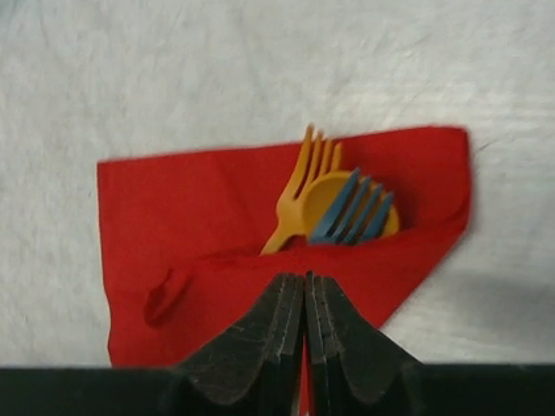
[request] What's the camera depth reading for the spot at pixel x=189, y=283?
A) 48.3 centimeters
B) 13.9 centimeters
C) 89.9 centimeters
D) 25.9 centimeters
[reply] D
[request] What's the camera depth reading for the spot at pixel x=106, y=398?
A) 3.3 centimeters
B) 5.0 centimeters
[reply] A
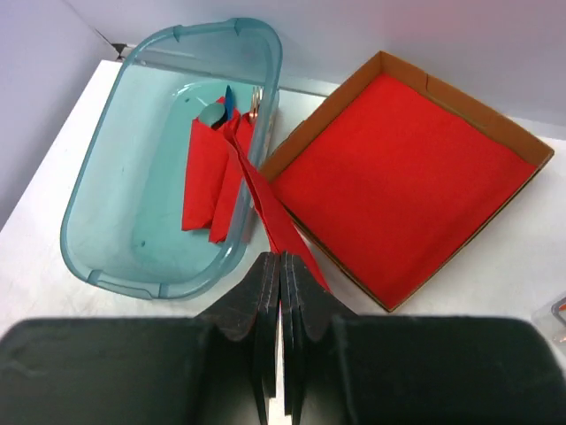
[request] What's the camera depth reading for the spot at pixel x=144, y=340?
[reply] 3.2 centimeters
[request] What's the camera depth reading for the spot at pixel x=301, y=302?
A) 8.8 centimeters
B) 13.1 centimeters
[reply] A
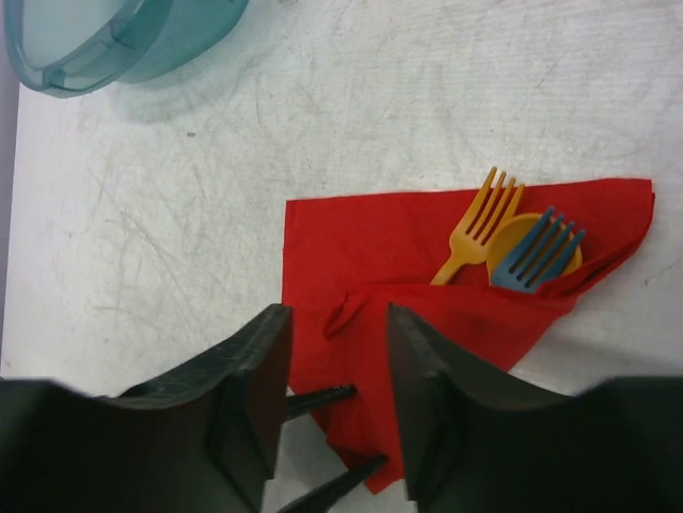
[request] What's the camera depth reading for the spot at pixel x=232, y=423?
A) 30.6 centimeters
B) 14.2 centimeters
C) 6.6 centimeters
[reply] C
[request] What's the camera depth reading for the spot at pixel x=496, y=362?
A) 19.1 centimeters
B) 39.3 centimeters
C) 9.2 centimeters
D) 81.0 centimeters
[reply] A
